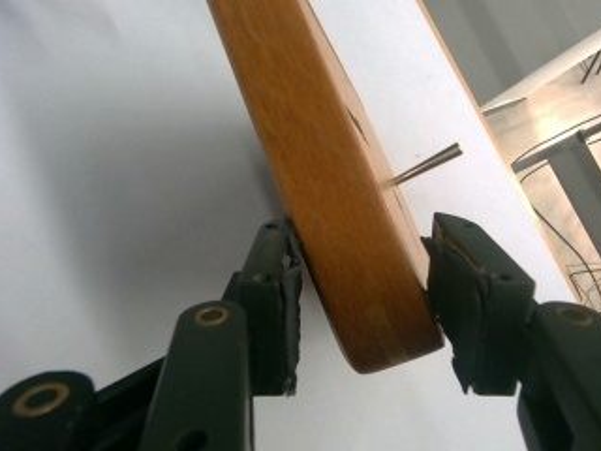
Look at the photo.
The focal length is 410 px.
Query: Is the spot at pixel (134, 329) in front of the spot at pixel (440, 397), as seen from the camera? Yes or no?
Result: Yes.
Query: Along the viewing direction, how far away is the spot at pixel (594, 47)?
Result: That's 63 inches.
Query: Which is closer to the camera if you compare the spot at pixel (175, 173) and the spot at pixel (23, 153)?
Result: The spot at pixel (23, 153), by the look of it.
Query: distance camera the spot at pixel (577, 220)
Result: Its depth is about 87 inches.
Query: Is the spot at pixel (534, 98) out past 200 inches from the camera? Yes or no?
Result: No.
